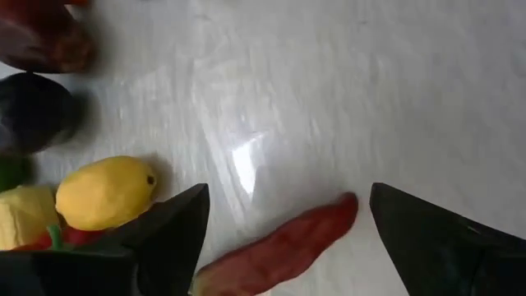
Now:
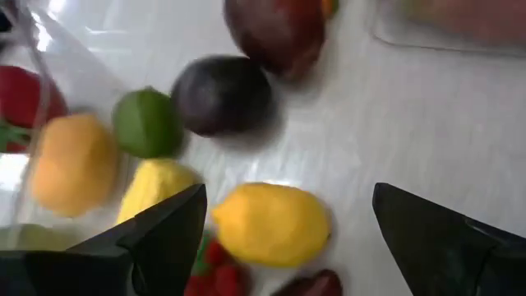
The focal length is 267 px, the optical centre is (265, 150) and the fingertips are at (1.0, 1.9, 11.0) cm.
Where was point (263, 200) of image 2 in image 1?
[79, 180]
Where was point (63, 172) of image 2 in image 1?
out of view
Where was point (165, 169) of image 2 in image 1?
[9, 196]
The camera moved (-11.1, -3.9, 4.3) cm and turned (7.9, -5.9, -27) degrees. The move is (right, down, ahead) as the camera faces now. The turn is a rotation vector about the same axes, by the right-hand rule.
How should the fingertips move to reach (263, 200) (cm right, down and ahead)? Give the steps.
Same point in image 1: (79, 180)
Lens distortion: small
Without the rotation = (79, 180) rotated by (-7.9, 5.9, 27) degrees = (114, 136)
Shift in x = 114 - 263 = -149 px
Pixels from centre = 114 - 265 = -151 px
Depth = (focal length * move right - pixels from centre * move ahead) / shift = (267 * (-11.1) - (-151) * 4.3) / (-149) = (-2963.7 - (-649.3)) / (-149) = -2314.4 / (-149) = 15.5 cm
Right of the camera = (x - centre x) * depth / focal length = (263 - 265) * 15.5 / 267 = -0.1 cm
Down from the camera = (y - centre y) * depth / focal length = (200 - 150) * 15.5 / 267 = 2.9 cm
Offset = (right, down, depth) - fingertips = (-0.1, 2.9, 15.5) - (1.0, 1.9, 11.0) = (-1.1, 1.0, 4.5) cm
Between the fingers? no
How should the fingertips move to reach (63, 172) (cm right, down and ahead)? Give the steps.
Same point in image 1: out of view, so can't triangulate
Depth ~ 18.1 cm
Right of the camera ~ -13.9 cm
Down from the camera ~ 1.5 cm
Offset = (right, down, depth) - fingertips = (-13.9, 1.5, 18.1) - (1.0, 1.9, 11.0) = (-14.9, -0.4, 7.1) cm
Between the fingers? no
